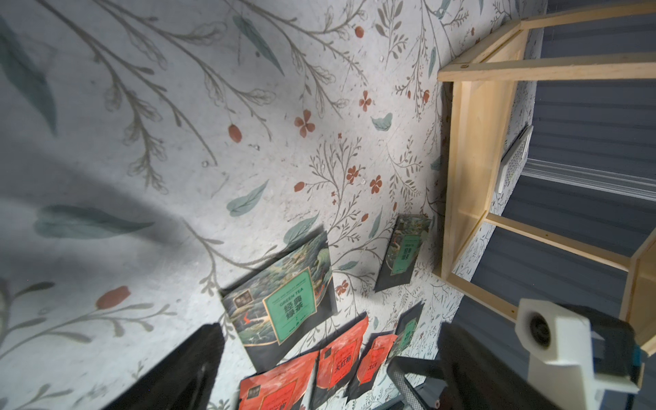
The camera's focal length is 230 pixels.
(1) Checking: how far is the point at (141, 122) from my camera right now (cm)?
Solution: Roughly 8.8 cm.
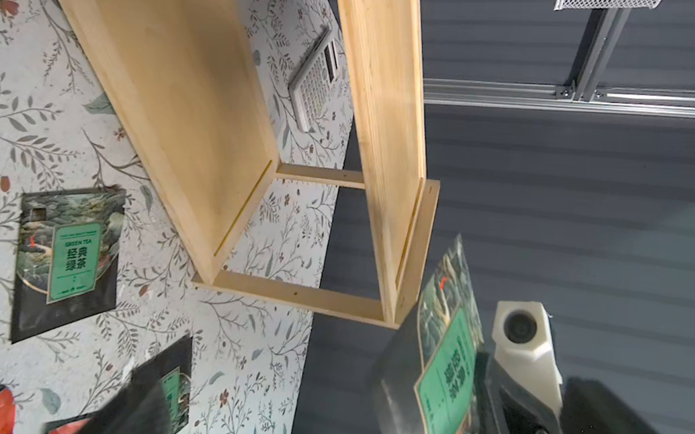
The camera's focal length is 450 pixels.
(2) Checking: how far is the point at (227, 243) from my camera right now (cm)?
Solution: Roughly 49.7 cm.
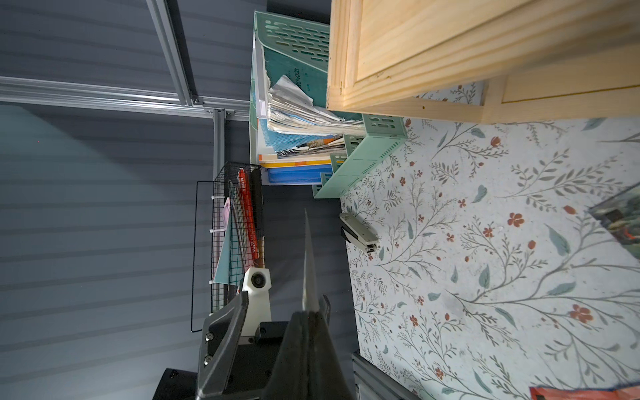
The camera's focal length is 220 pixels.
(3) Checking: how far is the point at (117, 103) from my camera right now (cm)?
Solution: Roughly 62.6 cm.
